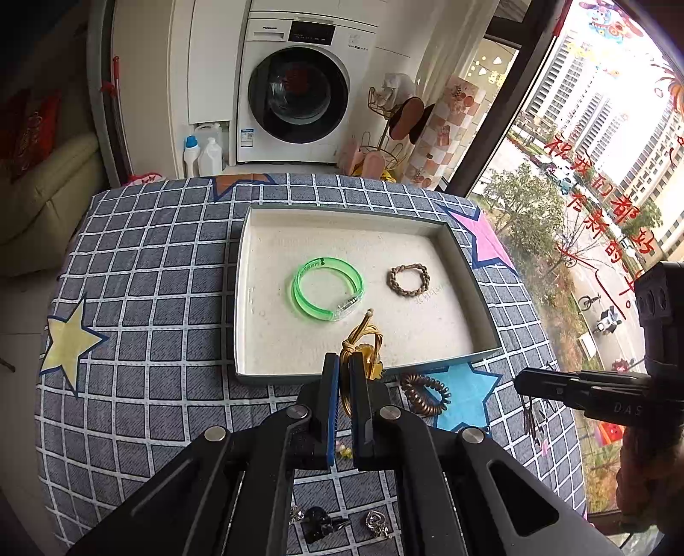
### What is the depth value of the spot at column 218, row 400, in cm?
20.7 centimetres

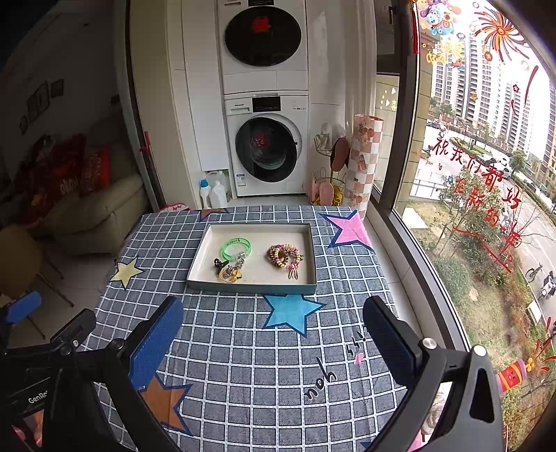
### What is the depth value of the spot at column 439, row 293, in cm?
78.9 centimetres

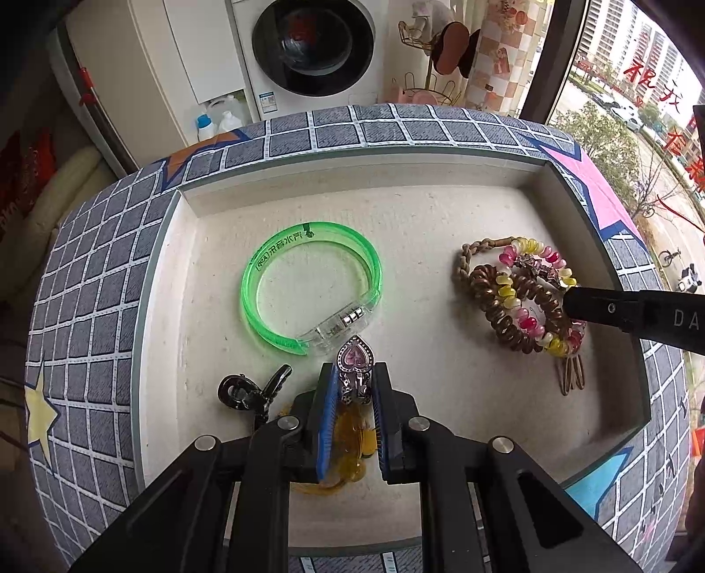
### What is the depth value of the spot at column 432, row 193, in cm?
18.0 centimetres

